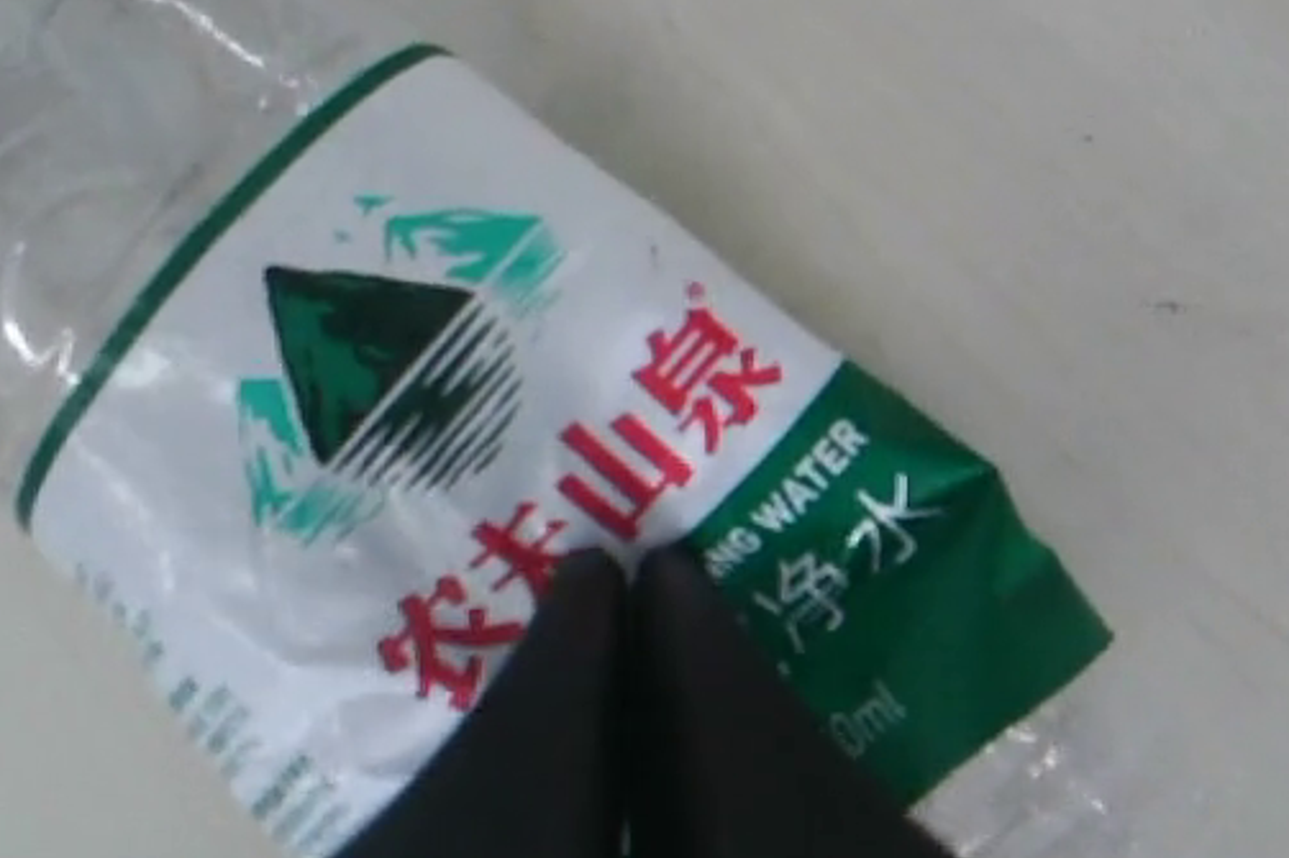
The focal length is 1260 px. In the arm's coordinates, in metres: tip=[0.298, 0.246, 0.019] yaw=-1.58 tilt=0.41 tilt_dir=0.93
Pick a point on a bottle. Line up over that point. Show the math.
Bottle: pixel (395, 339)
Going straight down, the gripper lands at: (704, 570)
Gap right in the image ≈ -0.023 m
Gap up in the image ≈ 0.029 m
Image right, in the arm's axes = (cos(yaw), sin(yaw)) = (cos(-1.58), sin(-1.58)) = (-0.009, -1.000)
Image up, in the arm's axes = (-sin(yaw), cos(yaw)) = (1.000, -0.009)
Move = gap right · image right + gap up · image up = -0.023 · (-0.009, -1.000) + 0.029 · (1.000, -0.009) = (0.029, 0.023) m
New position = tip + move = (0.298, 0.246) + (0.029, 0.023) = (0.327, 0.269) m
Distance to move = √(0.029² + 0.023²) = 0.037 m
Lined up before moving (within 0.02 m)? 0.037 ≥ 0.02, so no
